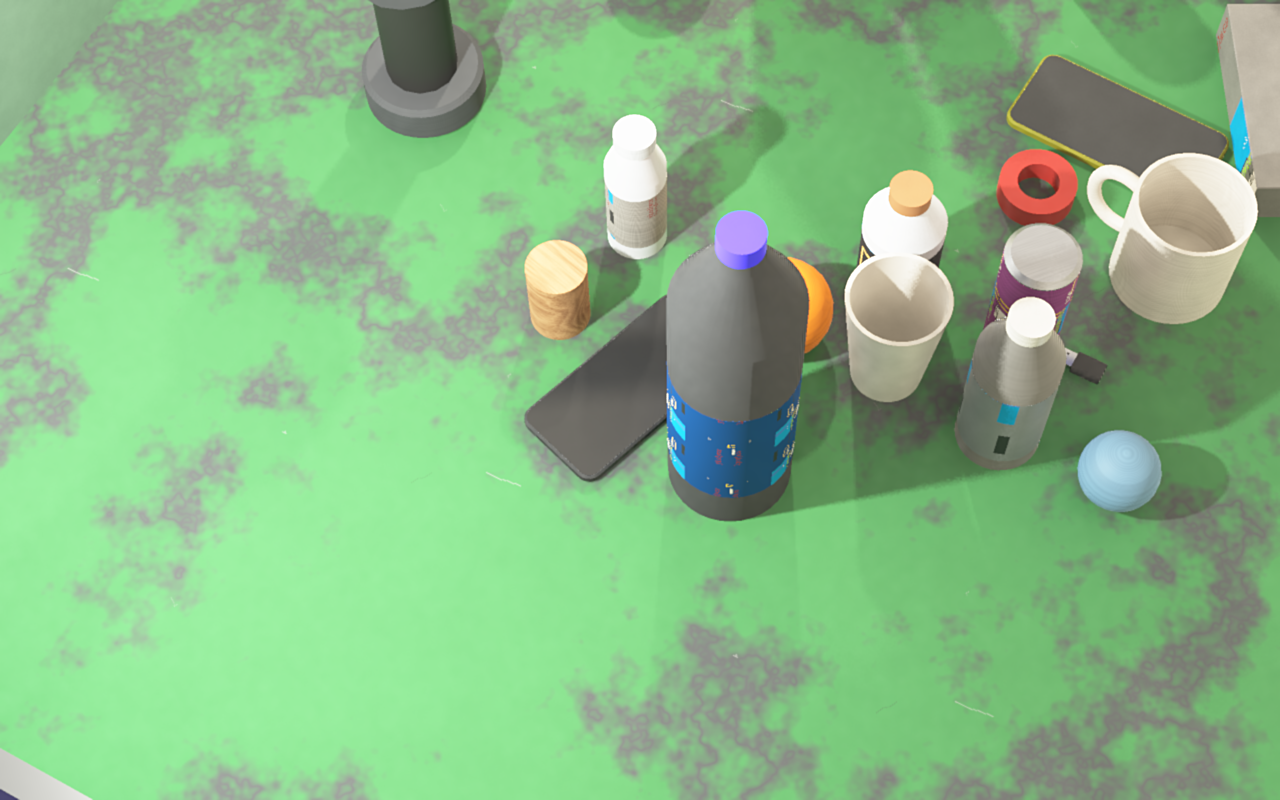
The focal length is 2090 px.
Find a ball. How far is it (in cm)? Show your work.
Pixel: (1119, 471)
Opposite edges: (1078, 471), (1160, 471)
Span in the image = 1160 - 1078 = 82 px
Physical span ≈ 5.5 cm
Distance = focal length * physical span / span in the image = 2090 * 5.5 / 82 = 140.2 cm
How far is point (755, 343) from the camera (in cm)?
125.6
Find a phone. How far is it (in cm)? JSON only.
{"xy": [608, 399], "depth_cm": 150.6}
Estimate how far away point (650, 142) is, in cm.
145.9
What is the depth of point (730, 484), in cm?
141.5
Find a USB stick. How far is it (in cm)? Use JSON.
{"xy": [1085, 366], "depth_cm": 151.2}
